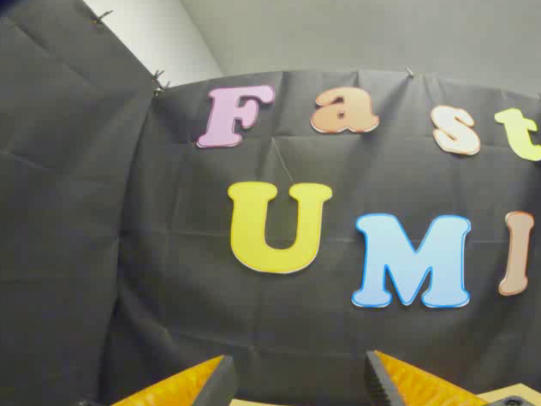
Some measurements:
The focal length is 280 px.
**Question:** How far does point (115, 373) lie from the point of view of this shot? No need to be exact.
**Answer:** 68 centimetres

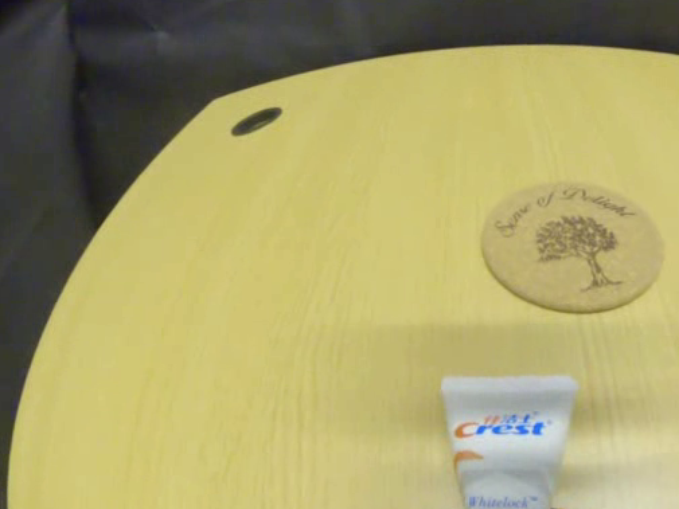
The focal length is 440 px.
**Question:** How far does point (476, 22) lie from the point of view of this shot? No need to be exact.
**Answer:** 51 centimetres

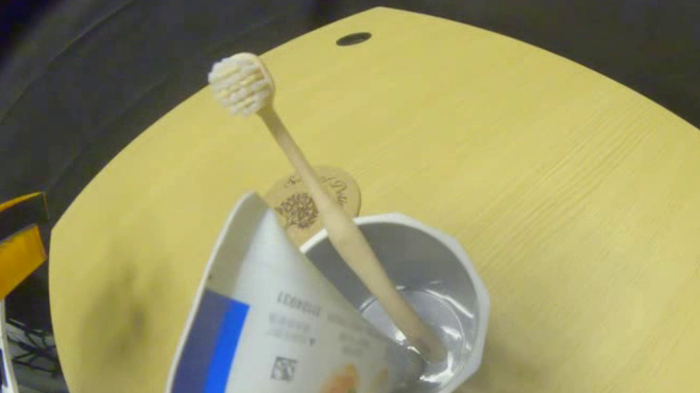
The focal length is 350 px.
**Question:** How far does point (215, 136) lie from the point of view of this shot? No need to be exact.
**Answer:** 43 centimetres

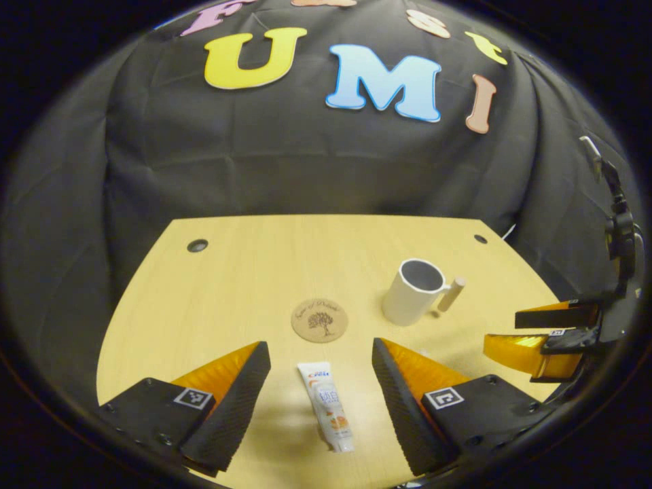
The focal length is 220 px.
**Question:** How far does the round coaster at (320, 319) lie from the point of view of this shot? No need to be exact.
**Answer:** 34 centimetres

